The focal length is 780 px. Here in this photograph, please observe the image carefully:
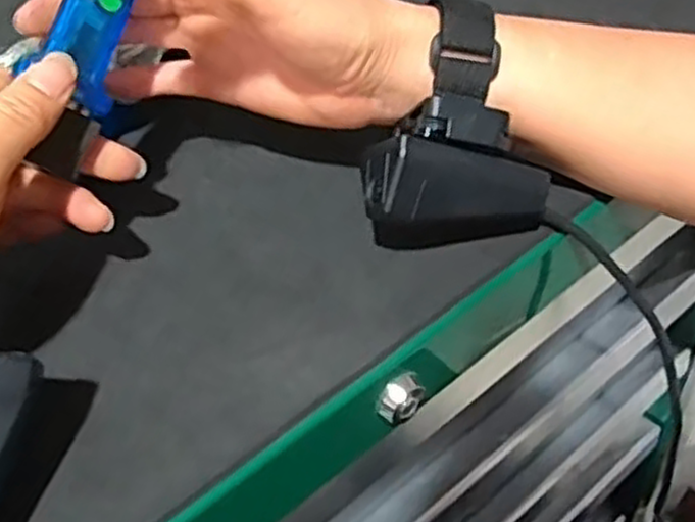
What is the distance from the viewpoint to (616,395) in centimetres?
57.6

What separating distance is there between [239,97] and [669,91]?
0.590 feet

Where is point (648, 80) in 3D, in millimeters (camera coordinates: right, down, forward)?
(121, -73, 307)

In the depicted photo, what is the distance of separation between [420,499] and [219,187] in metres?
0.196

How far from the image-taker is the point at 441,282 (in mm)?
318

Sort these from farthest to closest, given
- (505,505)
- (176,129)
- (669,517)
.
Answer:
(669,517) > (505,505) > (176,129)

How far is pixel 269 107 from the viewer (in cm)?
33.1

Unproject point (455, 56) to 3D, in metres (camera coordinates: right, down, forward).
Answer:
(0.043, -0.081, 0.299)

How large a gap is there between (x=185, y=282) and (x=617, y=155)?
0.605ft

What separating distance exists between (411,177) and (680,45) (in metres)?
0.135

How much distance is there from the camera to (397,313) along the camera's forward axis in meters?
0.305

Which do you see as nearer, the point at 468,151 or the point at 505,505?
the point at 468,151

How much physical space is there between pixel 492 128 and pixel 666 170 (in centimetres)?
7.8

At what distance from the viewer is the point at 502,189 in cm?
30.2

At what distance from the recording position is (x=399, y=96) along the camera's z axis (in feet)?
1.022

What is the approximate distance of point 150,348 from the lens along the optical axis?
0.300 meters

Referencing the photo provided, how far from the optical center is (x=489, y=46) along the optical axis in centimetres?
30.0

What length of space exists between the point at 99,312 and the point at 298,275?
0.082 meters

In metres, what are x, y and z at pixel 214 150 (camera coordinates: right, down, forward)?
(-0.067, -0.056, 0.387)

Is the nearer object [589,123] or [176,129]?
[589,123]

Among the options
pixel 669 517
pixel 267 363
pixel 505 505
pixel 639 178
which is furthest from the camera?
pixel 669 517

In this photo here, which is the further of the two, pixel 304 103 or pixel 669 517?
pixel 669 517

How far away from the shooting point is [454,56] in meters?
0.299
